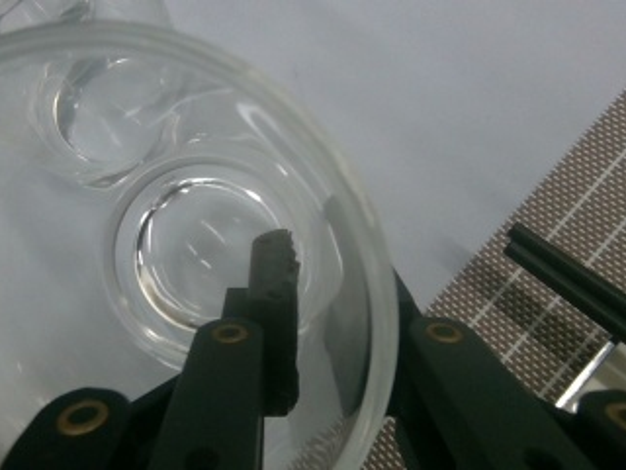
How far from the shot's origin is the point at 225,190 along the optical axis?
5.72 inches

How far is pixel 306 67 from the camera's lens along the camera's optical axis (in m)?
0.163

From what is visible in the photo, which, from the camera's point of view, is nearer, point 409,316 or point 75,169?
point 409,316

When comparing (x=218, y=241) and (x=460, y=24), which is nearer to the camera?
(x=218, y=241)

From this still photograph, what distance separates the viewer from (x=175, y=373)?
0.124 meters

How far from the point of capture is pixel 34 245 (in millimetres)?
149

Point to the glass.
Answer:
[151,235]

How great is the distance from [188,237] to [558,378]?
0.119 metres

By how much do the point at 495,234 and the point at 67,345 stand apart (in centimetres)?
14.7

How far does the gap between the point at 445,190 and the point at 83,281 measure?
129 mm

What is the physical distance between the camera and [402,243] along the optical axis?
14.2cm

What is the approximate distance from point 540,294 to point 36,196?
0.180 meters

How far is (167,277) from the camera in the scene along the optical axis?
0.137 meters

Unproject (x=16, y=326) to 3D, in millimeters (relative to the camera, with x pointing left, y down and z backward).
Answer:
(105, 32, -141)

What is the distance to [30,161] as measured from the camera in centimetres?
15.9

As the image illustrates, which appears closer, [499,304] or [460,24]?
[499,304]

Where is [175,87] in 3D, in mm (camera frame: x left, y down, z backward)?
(53, -57, -159)

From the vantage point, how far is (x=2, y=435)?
0.429ft
